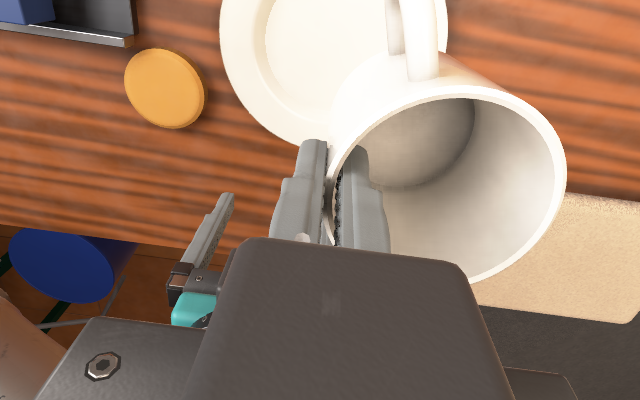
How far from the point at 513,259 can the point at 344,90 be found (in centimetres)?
10.8

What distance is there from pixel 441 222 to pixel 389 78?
85 mm

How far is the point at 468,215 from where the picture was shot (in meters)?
0.190

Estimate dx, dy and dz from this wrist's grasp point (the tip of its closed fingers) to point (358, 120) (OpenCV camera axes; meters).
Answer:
(0.008, -0.010, -0.035)

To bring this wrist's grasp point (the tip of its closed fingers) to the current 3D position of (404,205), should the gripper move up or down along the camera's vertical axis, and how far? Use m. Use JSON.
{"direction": "down", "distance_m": 0.021}

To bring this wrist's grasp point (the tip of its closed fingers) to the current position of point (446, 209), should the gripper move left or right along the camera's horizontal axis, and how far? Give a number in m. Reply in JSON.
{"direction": "right", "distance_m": 0.063}

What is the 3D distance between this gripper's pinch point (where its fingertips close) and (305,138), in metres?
0.335

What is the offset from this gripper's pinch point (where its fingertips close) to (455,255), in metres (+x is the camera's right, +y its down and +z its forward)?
(0.057, 0.044, 0.008)

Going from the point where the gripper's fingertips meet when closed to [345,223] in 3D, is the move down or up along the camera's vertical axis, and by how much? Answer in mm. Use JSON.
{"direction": "down", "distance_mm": 25}

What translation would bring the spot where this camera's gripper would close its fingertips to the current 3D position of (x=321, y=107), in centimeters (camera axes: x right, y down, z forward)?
(-0.4, -10.1, 31.7)

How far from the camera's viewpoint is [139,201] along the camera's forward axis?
583mm

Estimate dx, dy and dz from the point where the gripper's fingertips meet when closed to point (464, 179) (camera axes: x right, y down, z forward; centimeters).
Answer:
(7.4, 0.7, 4.1)

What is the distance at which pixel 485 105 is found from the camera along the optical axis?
0.614ft

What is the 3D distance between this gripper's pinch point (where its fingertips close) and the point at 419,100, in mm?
55

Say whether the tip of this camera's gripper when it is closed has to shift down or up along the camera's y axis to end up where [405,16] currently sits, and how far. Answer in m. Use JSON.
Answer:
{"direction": "up", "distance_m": 0.041}

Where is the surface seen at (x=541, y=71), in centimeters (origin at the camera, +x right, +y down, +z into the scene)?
(26.6, -15.4, 45.4)

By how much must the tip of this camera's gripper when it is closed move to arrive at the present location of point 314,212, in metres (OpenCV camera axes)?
(-0.007, 0.022, -0.052)

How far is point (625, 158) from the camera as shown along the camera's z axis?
0.506m

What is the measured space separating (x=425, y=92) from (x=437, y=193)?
10.7cm

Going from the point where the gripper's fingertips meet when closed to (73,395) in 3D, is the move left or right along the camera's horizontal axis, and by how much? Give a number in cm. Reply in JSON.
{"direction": "left", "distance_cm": 3.9}
